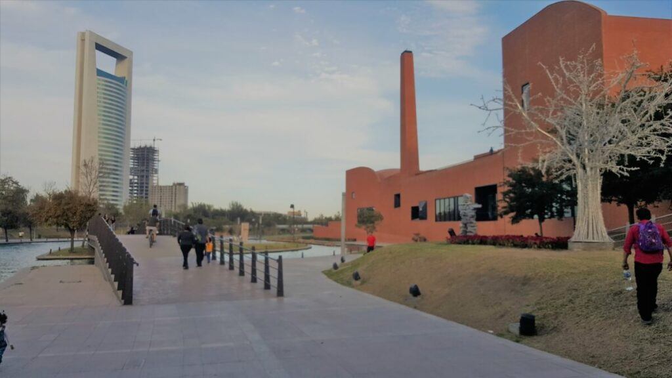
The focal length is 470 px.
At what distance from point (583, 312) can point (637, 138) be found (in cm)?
851

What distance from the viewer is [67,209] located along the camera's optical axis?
26344 mm

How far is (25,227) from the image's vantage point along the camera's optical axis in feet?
157

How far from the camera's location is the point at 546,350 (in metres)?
6.29

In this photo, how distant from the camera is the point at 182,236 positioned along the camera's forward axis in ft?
48.6

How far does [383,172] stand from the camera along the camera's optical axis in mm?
57688

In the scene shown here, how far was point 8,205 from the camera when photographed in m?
39.5

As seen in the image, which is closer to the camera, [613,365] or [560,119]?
[613,365]

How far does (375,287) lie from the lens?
43.5ft

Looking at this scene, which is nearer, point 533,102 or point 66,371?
point 66,371

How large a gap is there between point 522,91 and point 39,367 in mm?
27934

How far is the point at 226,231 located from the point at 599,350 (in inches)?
2210

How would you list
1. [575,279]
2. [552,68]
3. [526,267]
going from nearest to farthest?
[575,279] → [526,267] → [552,68]

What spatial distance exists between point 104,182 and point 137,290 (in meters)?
57.0

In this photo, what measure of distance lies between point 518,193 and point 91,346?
16340 mm

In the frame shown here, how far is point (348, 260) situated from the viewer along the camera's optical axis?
23016 millimetres

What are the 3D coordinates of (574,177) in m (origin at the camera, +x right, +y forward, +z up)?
(9.15, 17.97, 0.44)

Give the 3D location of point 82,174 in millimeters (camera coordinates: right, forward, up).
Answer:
(-24337, 44969, 1417)

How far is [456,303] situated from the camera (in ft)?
31.4

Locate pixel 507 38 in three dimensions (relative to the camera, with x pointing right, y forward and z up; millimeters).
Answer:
(10813, 29531, 9490)

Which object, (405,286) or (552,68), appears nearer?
(405,286)

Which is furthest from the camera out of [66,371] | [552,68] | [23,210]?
[23,210]

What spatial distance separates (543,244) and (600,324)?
8058mm
